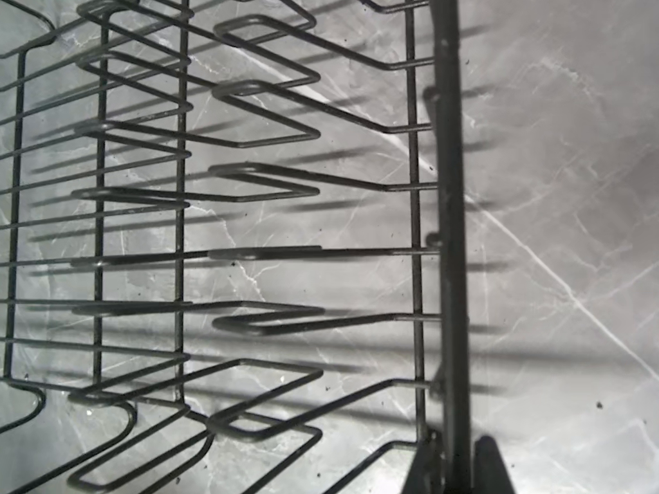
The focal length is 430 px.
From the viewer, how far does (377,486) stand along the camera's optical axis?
0.219m

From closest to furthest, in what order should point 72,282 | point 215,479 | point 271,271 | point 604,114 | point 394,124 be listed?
point 604,114
point 394,124
point 271,271
point 215,479
point 72,282

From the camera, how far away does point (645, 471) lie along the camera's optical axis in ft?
0.468

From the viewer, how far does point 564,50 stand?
6.23 inches

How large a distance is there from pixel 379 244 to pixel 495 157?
2.74 inches

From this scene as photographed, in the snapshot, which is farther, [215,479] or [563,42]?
[215,479]

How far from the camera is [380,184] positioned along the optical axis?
8.41 inches

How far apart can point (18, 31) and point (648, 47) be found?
503mm

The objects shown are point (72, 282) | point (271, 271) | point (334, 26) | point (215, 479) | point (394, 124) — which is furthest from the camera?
point (72, 282)

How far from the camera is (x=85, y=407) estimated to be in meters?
0.373

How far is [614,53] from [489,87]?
54 mm

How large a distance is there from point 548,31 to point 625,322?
0.119 metres

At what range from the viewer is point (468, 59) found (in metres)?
0.186

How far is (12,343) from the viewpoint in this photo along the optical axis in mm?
434

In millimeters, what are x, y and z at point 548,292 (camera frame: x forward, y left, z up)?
(164, -90, -19)

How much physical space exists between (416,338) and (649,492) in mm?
108

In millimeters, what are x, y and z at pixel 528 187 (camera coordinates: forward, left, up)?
(169, -84, 24)

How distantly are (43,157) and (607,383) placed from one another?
17.09 inches

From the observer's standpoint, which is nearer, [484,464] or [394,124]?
[484,464]

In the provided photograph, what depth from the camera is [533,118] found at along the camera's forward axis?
16.7 cm

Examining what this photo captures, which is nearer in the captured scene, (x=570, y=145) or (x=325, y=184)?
(x=570, y=145)

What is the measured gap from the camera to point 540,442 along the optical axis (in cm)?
16.8

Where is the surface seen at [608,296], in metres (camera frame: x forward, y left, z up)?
(0.149, -0.108, -0.019)
